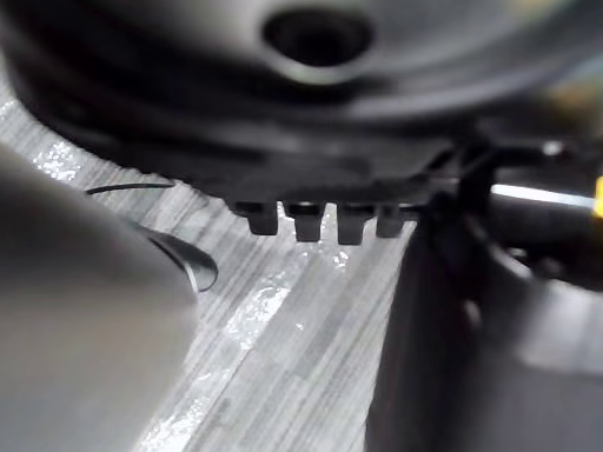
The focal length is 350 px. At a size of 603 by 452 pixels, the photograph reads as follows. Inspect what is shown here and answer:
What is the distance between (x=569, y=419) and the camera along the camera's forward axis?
4.0 centimetres

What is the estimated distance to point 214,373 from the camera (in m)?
0.578

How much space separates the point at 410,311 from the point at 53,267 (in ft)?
0.487

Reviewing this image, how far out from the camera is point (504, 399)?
0.139ft

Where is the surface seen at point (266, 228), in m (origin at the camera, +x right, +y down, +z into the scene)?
(-0.012, 0.001, 0.124)

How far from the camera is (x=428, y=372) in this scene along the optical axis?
2.07 inches

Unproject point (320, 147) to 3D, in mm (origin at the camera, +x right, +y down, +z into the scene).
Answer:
(3, -12, 57)

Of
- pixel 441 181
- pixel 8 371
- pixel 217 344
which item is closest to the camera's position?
pixel 441 181

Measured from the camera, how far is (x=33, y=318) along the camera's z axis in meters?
0.135

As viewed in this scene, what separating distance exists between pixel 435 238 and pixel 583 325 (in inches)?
0.88

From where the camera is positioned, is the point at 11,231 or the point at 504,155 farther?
the point at 11,231

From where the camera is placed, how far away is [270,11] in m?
0.044

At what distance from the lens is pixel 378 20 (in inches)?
1.68

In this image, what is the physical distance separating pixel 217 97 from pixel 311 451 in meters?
0.686

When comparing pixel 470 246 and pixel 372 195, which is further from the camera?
pixel 372 195

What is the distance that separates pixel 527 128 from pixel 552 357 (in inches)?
1.20

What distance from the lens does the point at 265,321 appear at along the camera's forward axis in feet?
1.946

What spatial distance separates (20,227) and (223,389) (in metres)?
0.510

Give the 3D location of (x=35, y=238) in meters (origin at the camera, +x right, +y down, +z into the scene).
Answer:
(-0.101, 0.005, 0.147)

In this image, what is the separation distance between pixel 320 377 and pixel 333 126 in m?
0.622

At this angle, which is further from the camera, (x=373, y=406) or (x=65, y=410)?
(x=65, y=410)

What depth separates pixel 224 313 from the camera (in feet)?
1.920

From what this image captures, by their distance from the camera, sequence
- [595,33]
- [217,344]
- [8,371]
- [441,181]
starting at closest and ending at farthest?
[595,33], [441,181], [8,371], [217,344]
